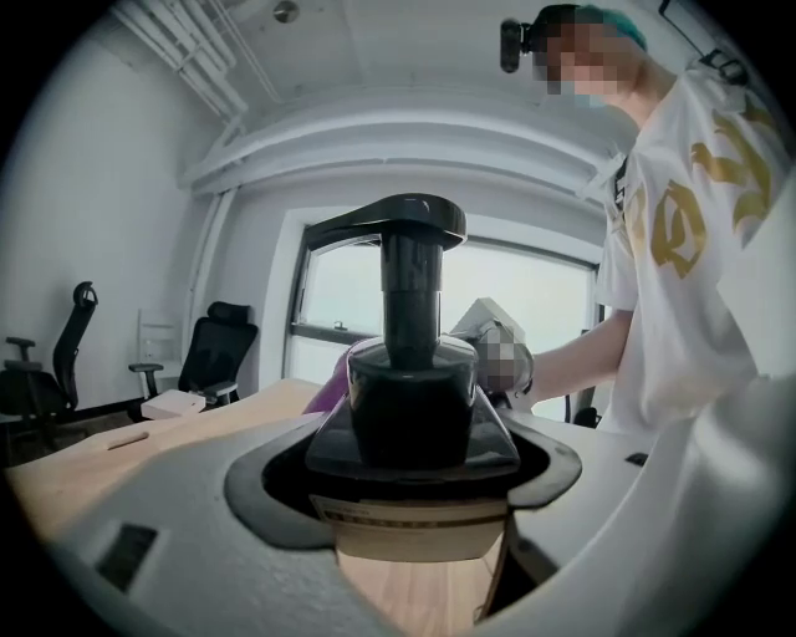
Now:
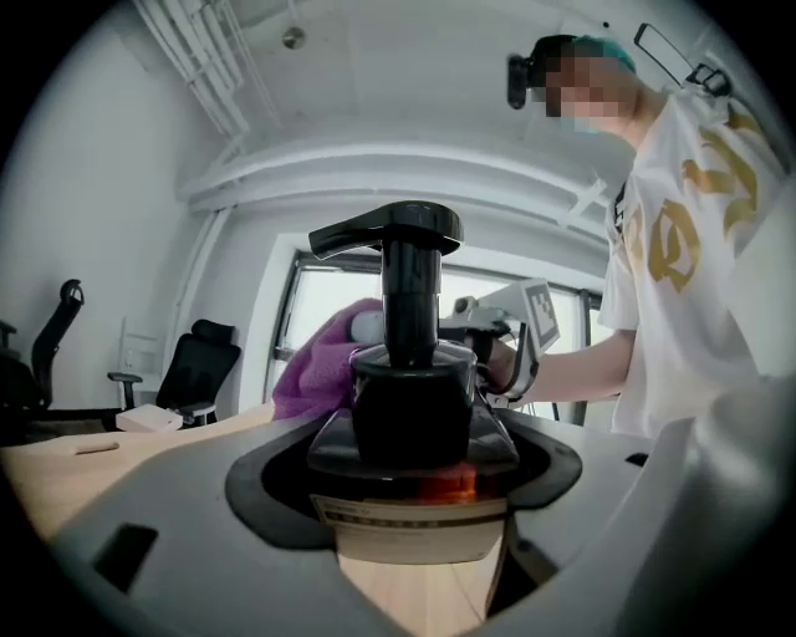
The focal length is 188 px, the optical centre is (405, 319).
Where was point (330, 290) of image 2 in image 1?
[342, 263]
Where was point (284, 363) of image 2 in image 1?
[300, 339]
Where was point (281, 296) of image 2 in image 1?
[294, 272]
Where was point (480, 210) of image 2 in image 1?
[497, 179]
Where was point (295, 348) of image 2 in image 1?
[310, 324]
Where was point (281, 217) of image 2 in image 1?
[288, 193]
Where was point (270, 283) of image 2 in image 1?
[282, 260]
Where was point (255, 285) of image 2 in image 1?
[267, 264]
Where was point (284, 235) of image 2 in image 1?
[292, 211]
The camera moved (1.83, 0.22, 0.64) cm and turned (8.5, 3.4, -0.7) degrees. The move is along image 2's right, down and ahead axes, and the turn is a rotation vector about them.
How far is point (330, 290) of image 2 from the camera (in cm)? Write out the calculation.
In image 1: (342, 263)
Lens distortion: small
Without the rotation = (342, 263) rotated by (-8.5, -3.4, 0.7) degrees = (332, 291)
Parallax in x = 332 - 330 = 2 px, too small to triangulate
Depth ≈ 147.8 cm
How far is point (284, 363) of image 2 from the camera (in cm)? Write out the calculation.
In image 1: (300, 339)
Lens distortion: too large to triangulate
Depth ≈ 133.5 cm
